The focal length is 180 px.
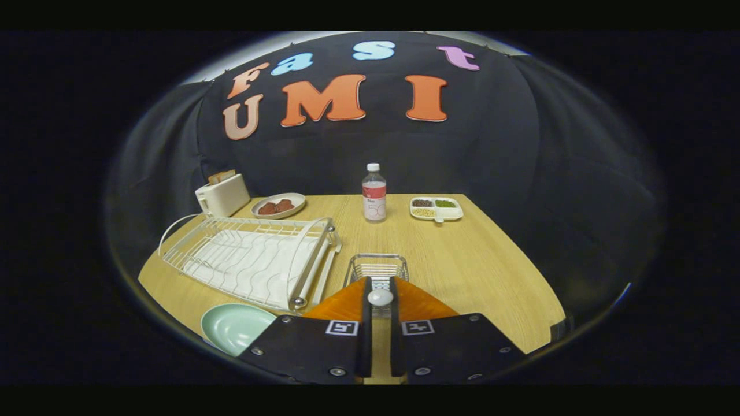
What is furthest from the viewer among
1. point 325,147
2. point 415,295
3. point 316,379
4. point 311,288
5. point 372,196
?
point 325,147

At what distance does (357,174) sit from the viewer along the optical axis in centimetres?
68.5

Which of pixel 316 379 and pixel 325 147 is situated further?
pixel 325 147

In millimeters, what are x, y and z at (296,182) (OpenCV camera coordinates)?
(-314, -205, 714)

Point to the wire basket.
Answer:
(377,267)

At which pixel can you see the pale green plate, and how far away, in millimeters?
(234,326), 188 millimeters

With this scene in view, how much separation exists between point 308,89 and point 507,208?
1.005m

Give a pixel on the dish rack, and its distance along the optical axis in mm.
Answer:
[255,260], 349 mm

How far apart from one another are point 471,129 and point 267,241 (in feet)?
2.596

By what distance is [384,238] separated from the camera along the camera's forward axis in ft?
1.423

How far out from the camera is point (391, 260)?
359 millimetres

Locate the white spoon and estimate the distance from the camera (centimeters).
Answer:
(380,296), 11.2 centimeters

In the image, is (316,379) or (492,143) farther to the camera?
(492,143)

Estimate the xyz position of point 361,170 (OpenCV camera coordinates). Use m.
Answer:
(-0.035, -0.233, 0.676)

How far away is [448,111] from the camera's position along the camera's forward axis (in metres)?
0.521

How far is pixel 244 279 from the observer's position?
29.7cm

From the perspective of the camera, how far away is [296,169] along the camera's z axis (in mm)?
682

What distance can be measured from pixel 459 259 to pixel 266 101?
886 millimetres

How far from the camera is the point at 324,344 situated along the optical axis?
0.065 meters

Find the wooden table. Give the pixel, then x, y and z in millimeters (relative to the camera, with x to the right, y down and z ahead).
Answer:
(479, 260), at (241, 65, 348)

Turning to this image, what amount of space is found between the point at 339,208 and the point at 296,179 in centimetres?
28.5

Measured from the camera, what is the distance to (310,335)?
0.227 ft
